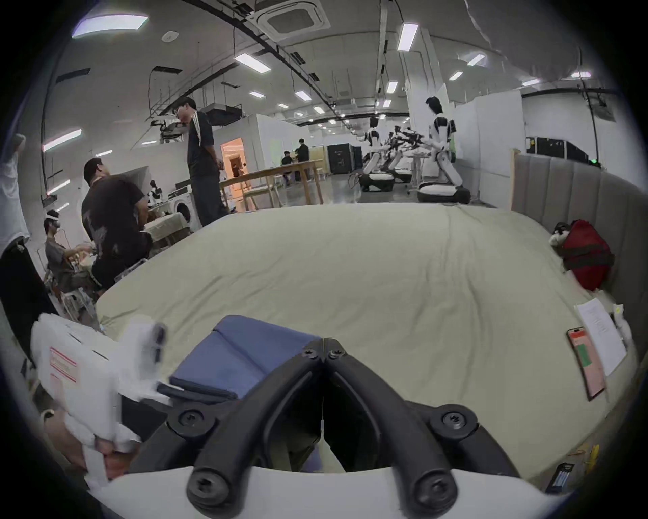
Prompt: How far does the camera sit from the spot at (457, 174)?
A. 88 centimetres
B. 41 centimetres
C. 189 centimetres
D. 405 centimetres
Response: C.

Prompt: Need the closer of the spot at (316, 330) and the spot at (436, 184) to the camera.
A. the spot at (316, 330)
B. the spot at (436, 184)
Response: A.

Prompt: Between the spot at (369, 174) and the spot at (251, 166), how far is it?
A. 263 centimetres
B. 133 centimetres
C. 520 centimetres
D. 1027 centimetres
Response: C.

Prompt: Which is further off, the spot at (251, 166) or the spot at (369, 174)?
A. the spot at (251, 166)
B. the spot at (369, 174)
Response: A.

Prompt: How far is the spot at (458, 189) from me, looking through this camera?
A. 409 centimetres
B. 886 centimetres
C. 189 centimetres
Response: C.

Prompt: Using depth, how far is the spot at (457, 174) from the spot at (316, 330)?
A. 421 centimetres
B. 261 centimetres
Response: B.

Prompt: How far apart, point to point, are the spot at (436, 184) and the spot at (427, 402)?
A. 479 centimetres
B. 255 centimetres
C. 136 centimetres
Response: B.

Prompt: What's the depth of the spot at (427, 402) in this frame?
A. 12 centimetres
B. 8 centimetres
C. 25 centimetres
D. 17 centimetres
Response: D.

